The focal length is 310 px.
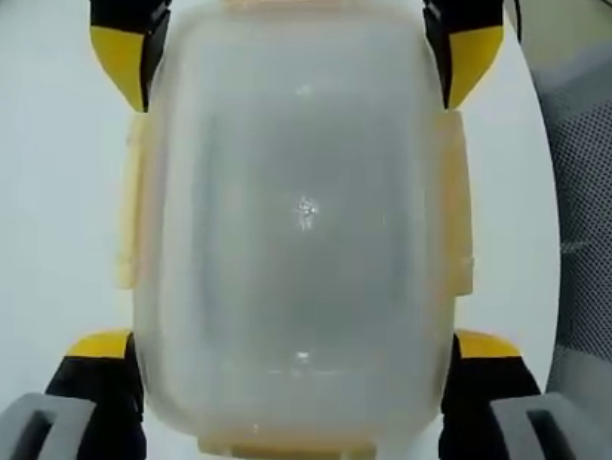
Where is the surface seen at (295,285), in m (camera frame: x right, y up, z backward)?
(-0.005, -0.026, -0.147)

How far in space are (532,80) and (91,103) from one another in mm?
329

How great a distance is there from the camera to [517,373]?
7.2 cm

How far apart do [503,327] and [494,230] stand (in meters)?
0.061

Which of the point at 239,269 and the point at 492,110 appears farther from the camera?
the point at 492,110

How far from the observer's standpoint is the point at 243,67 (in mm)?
146

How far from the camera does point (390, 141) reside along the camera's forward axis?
0.148m

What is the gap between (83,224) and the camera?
16.9cm

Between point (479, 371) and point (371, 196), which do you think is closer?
point (479, 371)

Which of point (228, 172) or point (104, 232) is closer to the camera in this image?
point (228, 172)

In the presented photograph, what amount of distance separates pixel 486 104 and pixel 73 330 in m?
0.316

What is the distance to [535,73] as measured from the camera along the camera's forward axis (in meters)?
0.168

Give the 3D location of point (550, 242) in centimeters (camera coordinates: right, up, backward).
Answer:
(16.0, -1.5, -16.1)

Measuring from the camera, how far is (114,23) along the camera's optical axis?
71 millimetres

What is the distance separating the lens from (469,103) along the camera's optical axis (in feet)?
0.549

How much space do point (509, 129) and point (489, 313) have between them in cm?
11.7

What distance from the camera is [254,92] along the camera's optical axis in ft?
0.482
